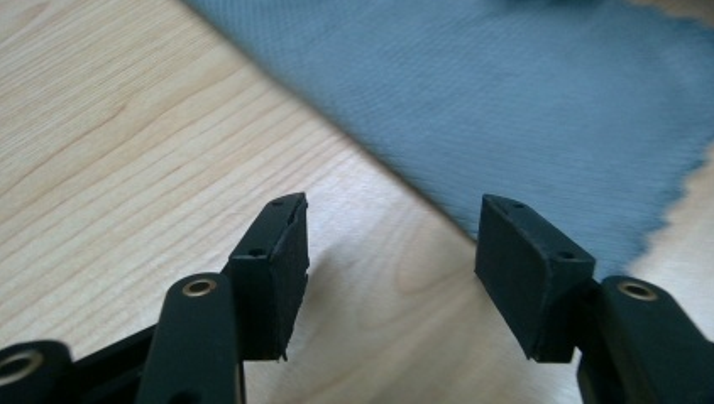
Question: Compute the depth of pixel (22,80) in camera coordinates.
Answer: 160 millimeters

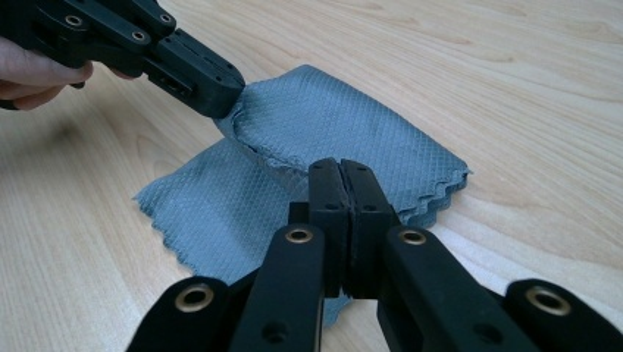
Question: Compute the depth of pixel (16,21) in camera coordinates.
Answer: 119 millimeters

